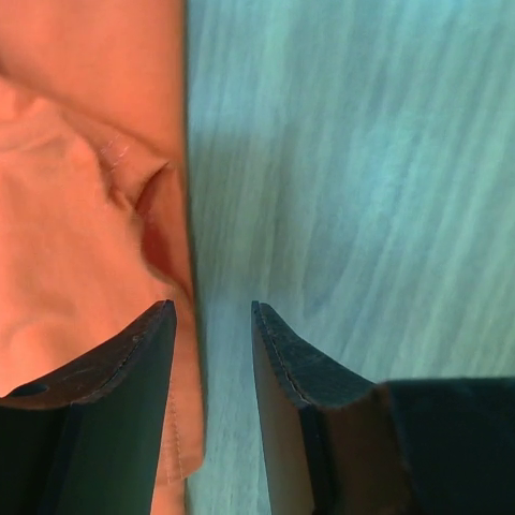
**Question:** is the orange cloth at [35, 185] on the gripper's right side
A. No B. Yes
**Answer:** A

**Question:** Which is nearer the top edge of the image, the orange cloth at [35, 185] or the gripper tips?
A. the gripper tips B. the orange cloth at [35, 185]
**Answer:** B

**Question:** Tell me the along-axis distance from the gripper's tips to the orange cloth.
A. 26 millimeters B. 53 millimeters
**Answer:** A

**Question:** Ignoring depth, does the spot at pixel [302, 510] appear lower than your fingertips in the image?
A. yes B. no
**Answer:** A

